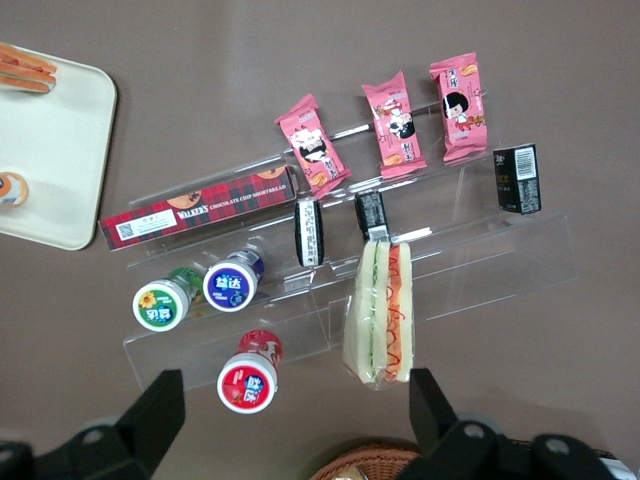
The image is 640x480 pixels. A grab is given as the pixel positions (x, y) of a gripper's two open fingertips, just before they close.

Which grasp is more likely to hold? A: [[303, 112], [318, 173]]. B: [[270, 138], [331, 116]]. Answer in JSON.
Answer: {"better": "B", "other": "too_narrow"}

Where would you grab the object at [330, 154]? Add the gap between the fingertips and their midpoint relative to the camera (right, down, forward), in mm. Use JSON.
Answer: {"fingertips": [[280, 143], [341, 143]], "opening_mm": 82, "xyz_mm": [-18, -130, 516]}

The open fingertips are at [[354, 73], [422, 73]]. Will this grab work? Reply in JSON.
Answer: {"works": false, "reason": "slips"}

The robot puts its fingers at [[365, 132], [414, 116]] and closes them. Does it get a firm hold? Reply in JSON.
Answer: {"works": true}

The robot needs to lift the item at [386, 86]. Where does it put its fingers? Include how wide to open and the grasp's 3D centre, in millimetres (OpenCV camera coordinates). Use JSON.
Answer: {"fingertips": [[365, 136], [416, 121]], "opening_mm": 69, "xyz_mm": [88, -149, 511]}

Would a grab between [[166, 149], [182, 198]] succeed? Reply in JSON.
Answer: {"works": false, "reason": "finger_hits_object"}

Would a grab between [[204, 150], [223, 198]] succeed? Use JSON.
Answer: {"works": false, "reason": "finger_hits_object"}

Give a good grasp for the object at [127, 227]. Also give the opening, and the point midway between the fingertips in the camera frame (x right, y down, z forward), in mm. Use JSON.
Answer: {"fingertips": [[195, 184], [211, 231]], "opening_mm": 62, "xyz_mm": [-153, -41, 486]}

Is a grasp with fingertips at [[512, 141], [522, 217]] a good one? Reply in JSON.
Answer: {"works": true}

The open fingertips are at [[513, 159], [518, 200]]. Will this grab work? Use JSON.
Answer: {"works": false, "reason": "too_narrow"}

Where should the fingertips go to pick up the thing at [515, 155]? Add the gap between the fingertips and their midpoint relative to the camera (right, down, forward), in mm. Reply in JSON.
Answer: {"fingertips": [[510, 141], [521, 217]], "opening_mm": 88, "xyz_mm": [221, -70, 442]}

